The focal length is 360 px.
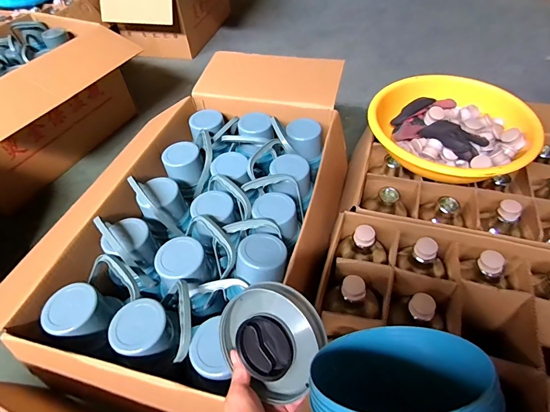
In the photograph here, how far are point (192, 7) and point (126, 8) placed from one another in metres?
0.330

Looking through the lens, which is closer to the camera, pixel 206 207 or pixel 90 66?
pixel 206 207

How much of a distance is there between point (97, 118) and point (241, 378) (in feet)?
4.448

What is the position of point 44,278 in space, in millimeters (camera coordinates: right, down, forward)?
(-406, 127, 652)

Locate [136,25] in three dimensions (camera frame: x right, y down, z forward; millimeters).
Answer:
(-719, -943, 1827)

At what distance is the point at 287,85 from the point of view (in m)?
1.071

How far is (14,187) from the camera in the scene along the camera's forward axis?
124.2cm

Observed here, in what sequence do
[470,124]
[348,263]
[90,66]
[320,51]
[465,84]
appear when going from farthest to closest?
[320,51] → [90,66] → [465,84] → [470,124] → [348,263]

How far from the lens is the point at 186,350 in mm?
552

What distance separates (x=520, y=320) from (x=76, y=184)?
4.634 ft

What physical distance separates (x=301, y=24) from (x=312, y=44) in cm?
13.9

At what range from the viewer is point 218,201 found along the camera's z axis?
2.475ft

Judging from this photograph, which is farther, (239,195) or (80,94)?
(80,94)

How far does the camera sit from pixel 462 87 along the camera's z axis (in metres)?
0.895

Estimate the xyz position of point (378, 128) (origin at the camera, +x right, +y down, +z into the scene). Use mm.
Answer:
(232, -173, 777)

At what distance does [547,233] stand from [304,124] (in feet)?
1.901

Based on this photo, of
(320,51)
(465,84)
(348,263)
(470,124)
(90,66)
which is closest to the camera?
(348,263)

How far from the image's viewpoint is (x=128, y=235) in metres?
0.705

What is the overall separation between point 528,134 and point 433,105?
8.56 inches

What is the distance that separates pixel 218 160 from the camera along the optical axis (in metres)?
0.815

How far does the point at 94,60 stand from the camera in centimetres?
129.0

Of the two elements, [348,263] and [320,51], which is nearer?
[348,263]

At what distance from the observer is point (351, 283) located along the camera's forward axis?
2.094 feet
